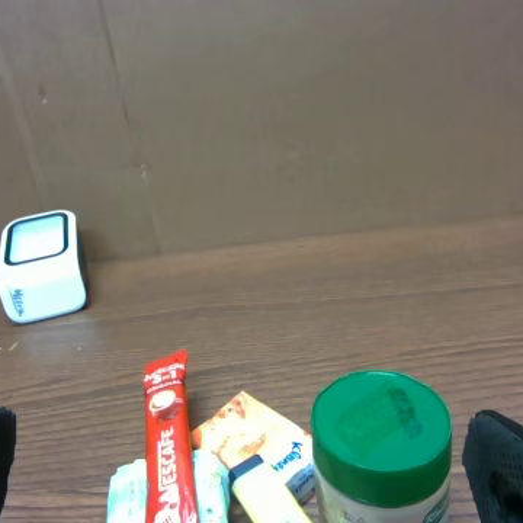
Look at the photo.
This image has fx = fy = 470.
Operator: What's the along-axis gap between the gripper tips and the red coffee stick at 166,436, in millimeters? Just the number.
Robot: 140
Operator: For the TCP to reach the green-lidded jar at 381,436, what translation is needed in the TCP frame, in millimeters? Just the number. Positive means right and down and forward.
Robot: 62, 88, 87
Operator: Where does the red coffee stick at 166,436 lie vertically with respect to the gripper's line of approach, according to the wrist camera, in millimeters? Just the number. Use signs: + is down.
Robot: 142
